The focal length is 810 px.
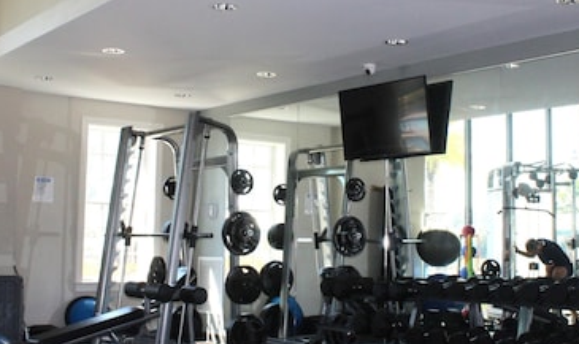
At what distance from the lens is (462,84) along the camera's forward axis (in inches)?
214

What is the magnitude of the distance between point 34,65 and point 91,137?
5.01 ft

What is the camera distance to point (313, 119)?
22.0 ft

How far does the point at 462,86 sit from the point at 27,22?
2949 millimetres

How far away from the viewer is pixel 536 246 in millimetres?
4996

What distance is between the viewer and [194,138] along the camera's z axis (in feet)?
18.9

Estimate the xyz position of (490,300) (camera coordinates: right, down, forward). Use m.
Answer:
(1.14, 0.73, 4.53)

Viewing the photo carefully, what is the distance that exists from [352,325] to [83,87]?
3.38 metres

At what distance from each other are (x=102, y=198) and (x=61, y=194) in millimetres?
393

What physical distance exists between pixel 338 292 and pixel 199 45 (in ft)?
6.14

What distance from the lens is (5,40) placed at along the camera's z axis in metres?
5.93

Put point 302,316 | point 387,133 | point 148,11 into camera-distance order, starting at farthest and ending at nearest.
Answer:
1. point 302,316
2. point 387,133
3. point 148,11

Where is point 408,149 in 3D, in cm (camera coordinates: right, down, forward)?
(79, -15, 533)

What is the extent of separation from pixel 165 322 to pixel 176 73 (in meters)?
1.93

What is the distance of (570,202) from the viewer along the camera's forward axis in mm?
4884

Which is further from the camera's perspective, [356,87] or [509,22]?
[356,87]

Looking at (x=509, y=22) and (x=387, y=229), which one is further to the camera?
(x=387, y=229)

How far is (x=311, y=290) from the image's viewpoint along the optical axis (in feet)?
21.7

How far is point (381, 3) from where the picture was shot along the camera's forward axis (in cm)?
435

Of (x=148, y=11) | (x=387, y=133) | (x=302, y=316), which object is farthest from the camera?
(x=302, y=316)

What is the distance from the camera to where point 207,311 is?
7375 millimetres

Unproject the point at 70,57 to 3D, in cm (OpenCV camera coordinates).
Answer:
(-156, -82, 589)

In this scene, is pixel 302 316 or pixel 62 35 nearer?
pixel 62 35
